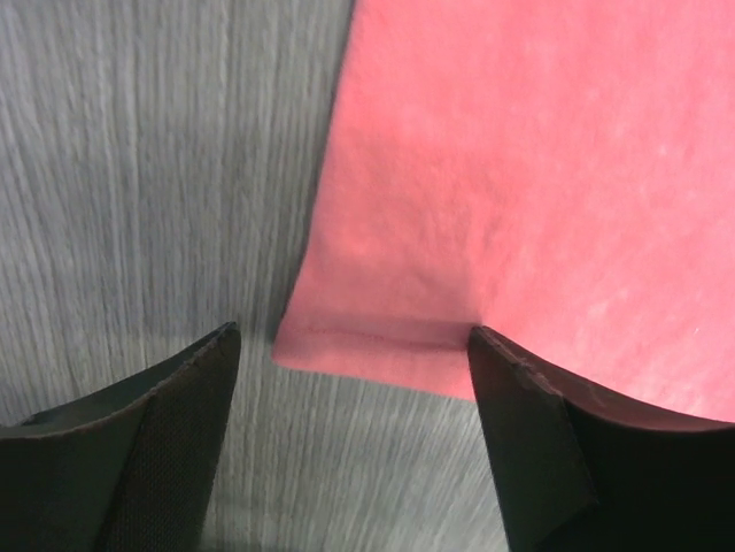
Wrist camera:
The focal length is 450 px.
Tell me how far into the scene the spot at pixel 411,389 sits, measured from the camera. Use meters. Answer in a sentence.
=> From the viewpoint of this photo, the spot at pixel 411,389 is 0.166 meters away.
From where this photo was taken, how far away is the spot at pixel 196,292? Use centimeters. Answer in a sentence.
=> The distance between the lens and the spot at pixel 196,292 is 14.5 centimeters.
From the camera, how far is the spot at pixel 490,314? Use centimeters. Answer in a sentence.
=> The spot at pixel 490,314 is at a depth of 14.8 centimeters.
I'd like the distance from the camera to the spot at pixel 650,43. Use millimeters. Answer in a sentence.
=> Along the camera's viewing axis, the spot at pixel 650,43 is 108 millimeters out.
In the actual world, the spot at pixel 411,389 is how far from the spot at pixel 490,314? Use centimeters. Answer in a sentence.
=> The 3D distance between the spot at pixel 411,389 and the spot at pixel 490,314 comes to 4.2 centimeters.
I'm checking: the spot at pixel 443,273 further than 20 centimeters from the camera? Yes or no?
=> No.
